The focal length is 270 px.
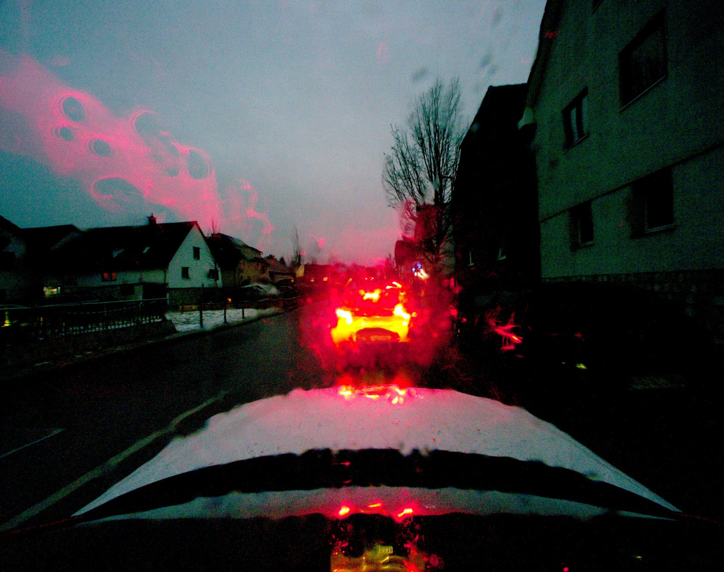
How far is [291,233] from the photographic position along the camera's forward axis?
980 inches

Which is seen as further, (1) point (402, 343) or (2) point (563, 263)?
(2) point (563, 263)

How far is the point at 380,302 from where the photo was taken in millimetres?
6206

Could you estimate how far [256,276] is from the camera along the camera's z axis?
170ft

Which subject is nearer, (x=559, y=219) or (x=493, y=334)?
(x=493, y=334)

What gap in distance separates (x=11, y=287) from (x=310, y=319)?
20.0 m

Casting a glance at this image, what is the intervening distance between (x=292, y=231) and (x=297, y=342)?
1920cm

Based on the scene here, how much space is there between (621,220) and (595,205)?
0.88m

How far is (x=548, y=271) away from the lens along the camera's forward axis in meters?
8.98

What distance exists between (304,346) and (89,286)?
113 ft

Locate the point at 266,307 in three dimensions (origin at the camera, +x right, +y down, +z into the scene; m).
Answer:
(-6.51, 1.51, 17.54)

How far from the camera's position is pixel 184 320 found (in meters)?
13.5

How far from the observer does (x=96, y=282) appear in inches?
1106

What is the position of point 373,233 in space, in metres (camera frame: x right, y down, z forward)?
(0.13, -1.11, 6.03)

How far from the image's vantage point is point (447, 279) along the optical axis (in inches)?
941

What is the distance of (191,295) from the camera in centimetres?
3025

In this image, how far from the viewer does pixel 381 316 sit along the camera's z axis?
6.05 meters

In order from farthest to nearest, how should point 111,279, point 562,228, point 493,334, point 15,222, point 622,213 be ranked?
point 111,279 → point 15,222 → point 562,228 → point 622,213 → point 493,334

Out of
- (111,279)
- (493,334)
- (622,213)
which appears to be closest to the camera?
(493,334)

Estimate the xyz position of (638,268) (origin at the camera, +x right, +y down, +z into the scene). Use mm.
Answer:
(5781, -337, 5764)

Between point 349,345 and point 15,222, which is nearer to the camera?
point 349,345

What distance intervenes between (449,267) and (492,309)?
20346 mm

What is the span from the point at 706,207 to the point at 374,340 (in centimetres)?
617
